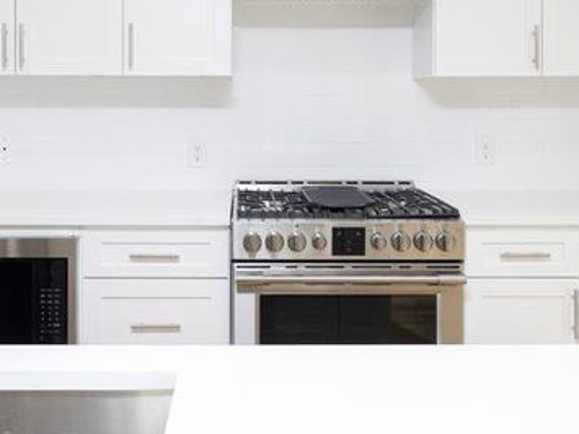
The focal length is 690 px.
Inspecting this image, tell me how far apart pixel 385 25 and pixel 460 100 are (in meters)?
0.47

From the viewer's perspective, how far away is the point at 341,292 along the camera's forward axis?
94.1 inches

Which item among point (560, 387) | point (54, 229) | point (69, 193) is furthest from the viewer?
point (69, 193)

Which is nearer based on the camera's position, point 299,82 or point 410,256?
point 410,256

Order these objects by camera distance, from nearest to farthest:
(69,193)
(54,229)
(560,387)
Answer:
(560,387), (54,229), (69,193)

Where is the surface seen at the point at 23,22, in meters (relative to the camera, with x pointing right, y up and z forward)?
(-1.04, 0.76, 2.53)

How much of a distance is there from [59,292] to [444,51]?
1.69 m

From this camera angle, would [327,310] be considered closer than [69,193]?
Yes

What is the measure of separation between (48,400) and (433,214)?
159 centimetres

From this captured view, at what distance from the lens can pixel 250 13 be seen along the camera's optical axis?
2898 millimetres

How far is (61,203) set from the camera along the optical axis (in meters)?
2.56

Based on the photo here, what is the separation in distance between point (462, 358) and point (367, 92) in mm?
1974

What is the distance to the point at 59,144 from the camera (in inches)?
115

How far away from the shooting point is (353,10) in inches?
116

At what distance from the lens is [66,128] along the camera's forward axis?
9.56 ft

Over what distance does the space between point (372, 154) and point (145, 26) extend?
1.13 metres

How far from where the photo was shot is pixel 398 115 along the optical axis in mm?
3027

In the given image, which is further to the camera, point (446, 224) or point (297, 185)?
point (297, 185)

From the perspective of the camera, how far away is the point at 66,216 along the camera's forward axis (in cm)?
234

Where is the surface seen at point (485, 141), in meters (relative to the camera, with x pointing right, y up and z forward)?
(0.85, 0.35, 3.08)

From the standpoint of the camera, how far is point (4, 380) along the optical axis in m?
1.09

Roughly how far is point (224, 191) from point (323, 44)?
0.77 meters

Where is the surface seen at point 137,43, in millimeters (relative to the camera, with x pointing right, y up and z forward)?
(-595, 682, 2586)
